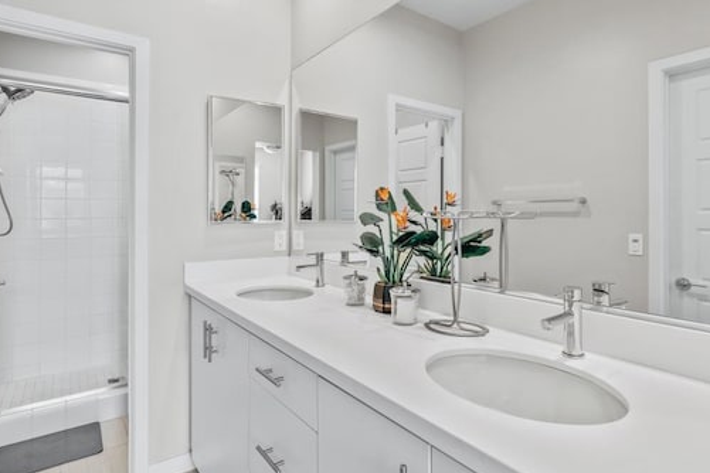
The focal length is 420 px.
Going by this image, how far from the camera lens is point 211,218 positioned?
2.09m

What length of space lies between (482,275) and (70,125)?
9.78 feet

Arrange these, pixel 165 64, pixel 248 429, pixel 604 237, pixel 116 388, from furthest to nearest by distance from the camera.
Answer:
pixel 116 388
pixel 165 64
pixel 248 429
pixel 604 237

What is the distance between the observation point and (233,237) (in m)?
2.17

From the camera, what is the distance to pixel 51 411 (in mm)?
2413

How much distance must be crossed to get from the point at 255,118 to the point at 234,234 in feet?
2.00

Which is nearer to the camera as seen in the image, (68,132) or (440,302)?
(440,302)

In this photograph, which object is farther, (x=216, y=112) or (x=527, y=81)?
(x=216, y=112)

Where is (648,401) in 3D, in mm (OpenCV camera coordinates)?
(522, 292, 745)

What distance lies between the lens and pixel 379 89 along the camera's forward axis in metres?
1.70

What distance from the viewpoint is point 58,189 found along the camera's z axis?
9.64ft

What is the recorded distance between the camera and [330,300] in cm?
170

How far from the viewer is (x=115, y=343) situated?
10.3ft

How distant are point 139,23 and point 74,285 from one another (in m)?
1.98

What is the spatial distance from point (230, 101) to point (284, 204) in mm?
594

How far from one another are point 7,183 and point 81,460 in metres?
1.78

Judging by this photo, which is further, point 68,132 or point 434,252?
point 68,132

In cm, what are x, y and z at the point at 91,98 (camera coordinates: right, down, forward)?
(-175, -93, 287)

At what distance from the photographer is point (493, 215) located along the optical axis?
1231 mm

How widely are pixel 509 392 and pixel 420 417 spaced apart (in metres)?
0.42

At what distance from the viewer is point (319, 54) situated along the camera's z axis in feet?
6.73

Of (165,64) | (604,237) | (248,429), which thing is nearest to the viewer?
(604,237)

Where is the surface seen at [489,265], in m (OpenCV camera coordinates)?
(0.41, 0.09, 1.26)
